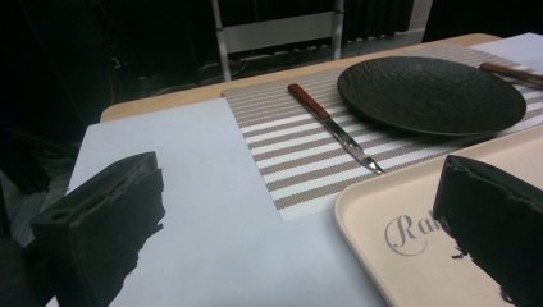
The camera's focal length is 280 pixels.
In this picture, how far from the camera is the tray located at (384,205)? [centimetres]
22.8 centimetres
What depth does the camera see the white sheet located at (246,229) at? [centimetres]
22.1 centimetres
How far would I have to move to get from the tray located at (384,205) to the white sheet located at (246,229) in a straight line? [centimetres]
11.5 centimetres
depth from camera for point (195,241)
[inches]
8.5 inches
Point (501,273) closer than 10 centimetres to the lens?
Yes
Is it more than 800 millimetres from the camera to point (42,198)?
Yes
